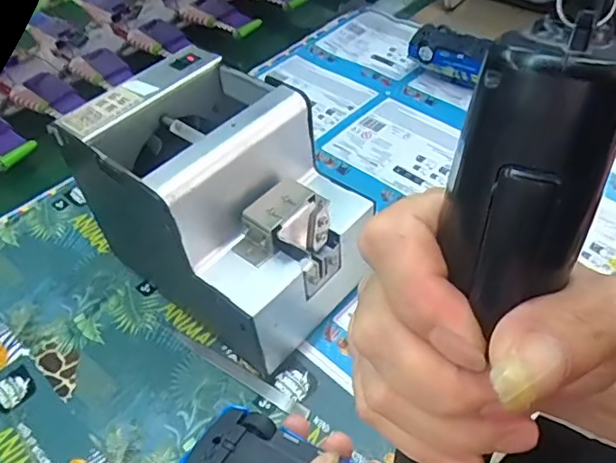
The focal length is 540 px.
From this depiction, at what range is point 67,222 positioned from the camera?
1.643ft

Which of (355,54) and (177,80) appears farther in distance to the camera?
(355,54)

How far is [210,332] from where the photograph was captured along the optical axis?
1.323 ft

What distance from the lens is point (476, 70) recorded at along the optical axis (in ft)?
1.851

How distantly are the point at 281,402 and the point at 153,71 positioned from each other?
0.250 meters

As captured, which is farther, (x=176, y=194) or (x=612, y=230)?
(x=612, y=230)

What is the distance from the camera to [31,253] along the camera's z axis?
18.82 inches

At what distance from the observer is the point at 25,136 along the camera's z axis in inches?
22.79

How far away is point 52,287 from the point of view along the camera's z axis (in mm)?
450

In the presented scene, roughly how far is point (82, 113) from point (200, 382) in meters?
0.200

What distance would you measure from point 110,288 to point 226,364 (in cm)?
12.8

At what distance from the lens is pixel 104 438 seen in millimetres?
360

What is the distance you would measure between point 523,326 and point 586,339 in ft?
0.058

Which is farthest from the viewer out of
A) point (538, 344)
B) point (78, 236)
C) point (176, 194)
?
point (78, 236)

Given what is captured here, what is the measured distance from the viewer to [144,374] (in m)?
0.388

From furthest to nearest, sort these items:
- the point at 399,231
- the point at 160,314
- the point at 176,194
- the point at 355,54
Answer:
1. the point at 355,54
2. the point at 160,314
3. the point at 176,194
4. the point at 399,231

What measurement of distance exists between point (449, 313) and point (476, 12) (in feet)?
2.169

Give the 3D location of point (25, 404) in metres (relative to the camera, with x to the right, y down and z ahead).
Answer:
(-0.198, 0.121, 0.378)

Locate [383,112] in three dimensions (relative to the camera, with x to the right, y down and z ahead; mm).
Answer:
(80, -127, 575)

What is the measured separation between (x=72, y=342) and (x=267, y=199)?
0.197 meters

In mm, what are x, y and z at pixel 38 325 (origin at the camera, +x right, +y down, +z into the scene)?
(-212, 74, 425)

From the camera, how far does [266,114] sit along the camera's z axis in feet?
1.127

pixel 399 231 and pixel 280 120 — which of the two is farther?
pixel 280 120
